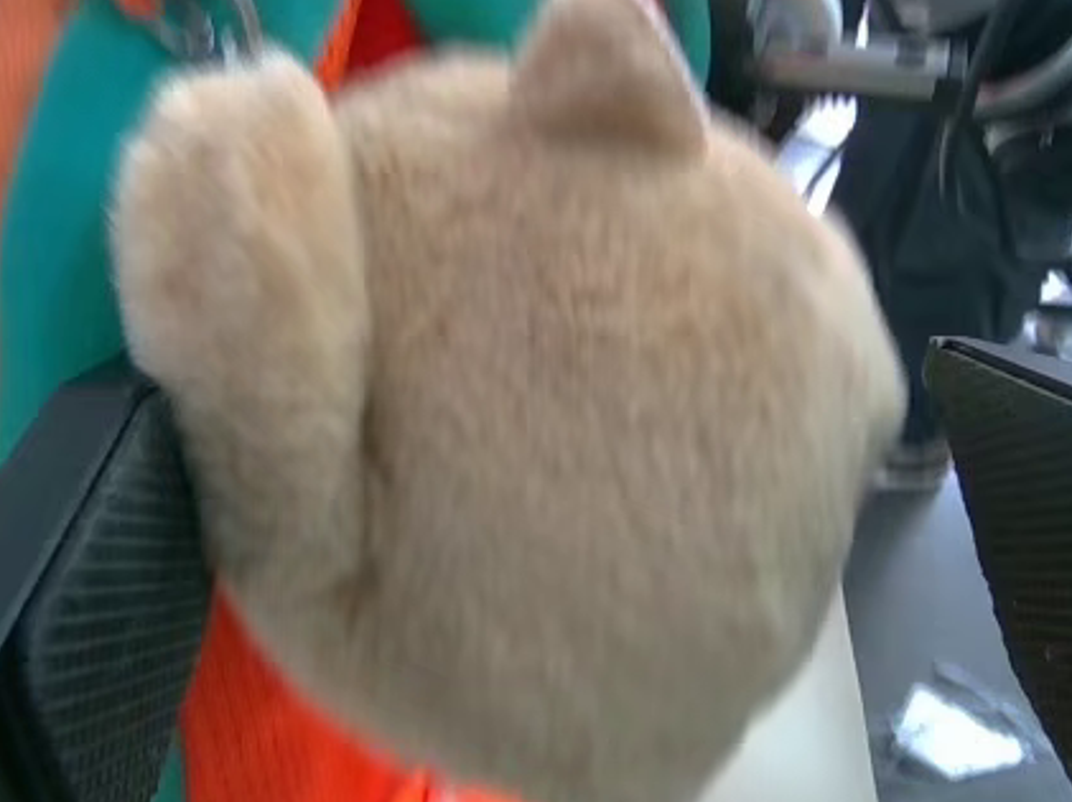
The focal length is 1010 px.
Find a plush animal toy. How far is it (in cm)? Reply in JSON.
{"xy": [528, 451], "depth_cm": 8.1}
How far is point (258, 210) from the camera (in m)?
0.07
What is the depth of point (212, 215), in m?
0.07
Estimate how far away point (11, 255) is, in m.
0.09
